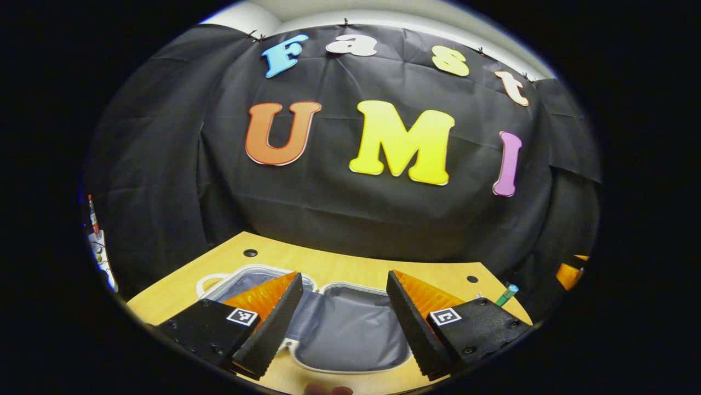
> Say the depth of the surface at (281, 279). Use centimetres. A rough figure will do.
About 12 centimetres.
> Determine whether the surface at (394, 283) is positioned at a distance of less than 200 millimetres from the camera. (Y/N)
Y.
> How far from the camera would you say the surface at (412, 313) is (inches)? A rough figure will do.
About 3 inches.
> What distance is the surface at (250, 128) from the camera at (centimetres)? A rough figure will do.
About 57 centimetres.
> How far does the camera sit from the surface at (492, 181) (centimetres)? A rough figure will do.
About 49 centimetres.
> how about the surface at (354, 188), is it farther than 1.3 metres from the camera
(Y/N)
N.
